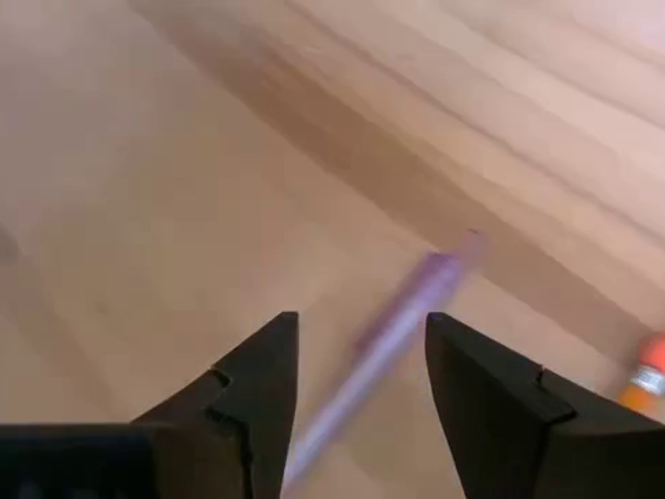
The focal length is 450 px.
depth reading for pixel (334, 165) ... 17.9cm.
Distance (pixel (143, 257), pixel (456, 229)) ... 12.1cm.
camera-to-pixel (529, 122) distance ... 17.4cm.
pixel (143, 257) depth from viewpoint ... 17.7cm.
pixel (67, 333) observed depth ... 17.0cm.
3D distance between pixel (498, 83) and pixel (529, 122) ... 2.2cm.
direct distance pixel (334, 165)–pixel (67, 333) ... 12.3cm.
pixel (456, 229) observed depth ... 16.3cm.
